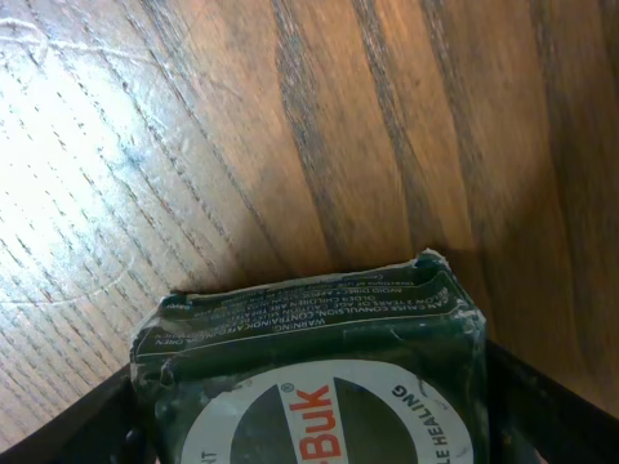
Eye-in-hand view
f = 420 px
Operator: does the camera sit more than 3cm from the dark green packet at pixel (x=308, y=347)
Robot: yes
Operator: does the camera sit more than 4cm from point (x=172, y=328)
Robot: yes
Operator: does the camera sit more than 20cm from point (x=12, y=72)
Robot: no
Operator: does the camera sit more than 10cm from point (x=543, y=146)
Robot: no
Operator: does the camera sit more than 3cm from point (x=234, y=437)
Robot: yes
Operator: does the camera sit more than 6cm from point (x=542, y=294)
Robot: yes
Operator: Is point (x=466, y=215) in excess of 6cm from the lens?
Robot: yes
Operator: How far off is point (x=244, y=361) from whoever took this picture in cm? No need to be exact.
Robot: 7cm
